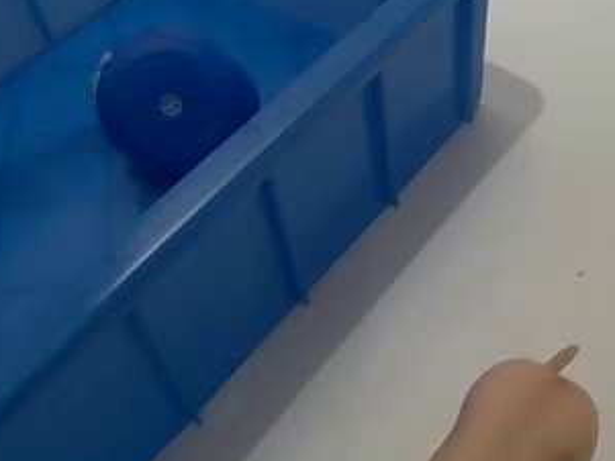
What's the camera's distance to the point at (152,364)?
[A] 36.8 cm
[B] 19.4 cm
[B] 19.4 cm
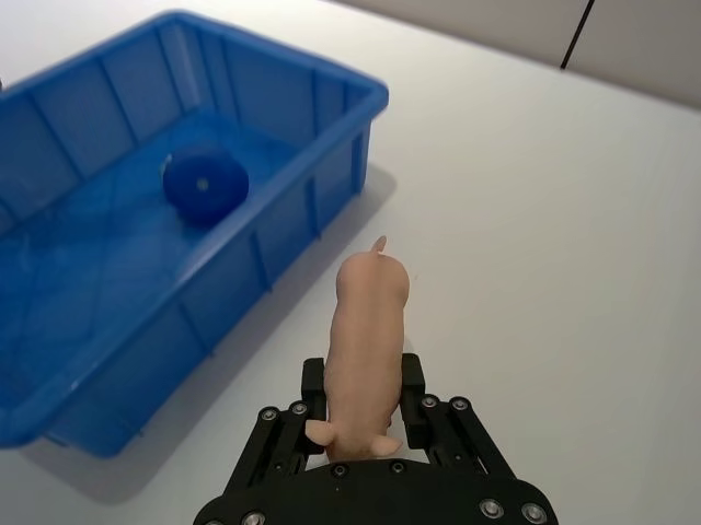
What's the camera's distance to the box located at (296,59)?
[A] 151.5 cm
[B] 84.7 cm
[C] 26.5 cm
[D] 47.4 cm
[C] 26.5 cm
